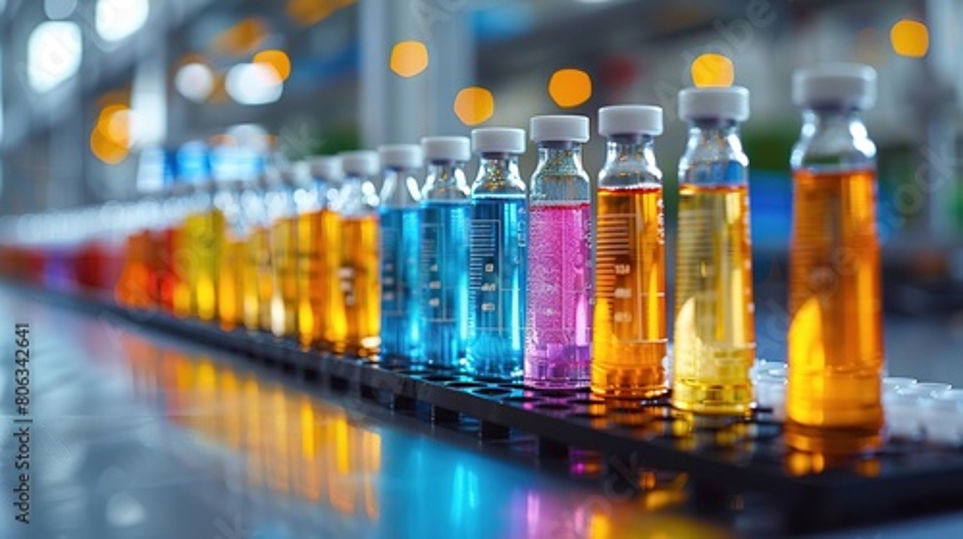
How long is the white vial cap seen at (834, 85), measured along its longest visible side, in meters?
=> Around 0.012 m.
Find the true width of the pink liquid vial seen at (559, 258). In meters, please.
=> Around 0.011 m.
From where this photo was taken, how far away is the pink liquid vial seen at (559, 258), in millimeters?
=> Around 314 mm.
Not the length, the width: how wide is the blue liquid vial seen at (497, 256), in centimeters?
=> Around 1.1 cm.
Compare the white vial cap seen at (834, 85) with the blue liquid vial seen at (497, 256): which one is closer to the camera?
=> The white vial cap.
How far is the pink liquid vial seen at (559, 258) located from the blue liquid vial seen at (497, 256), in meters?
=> Around 0.019 m.
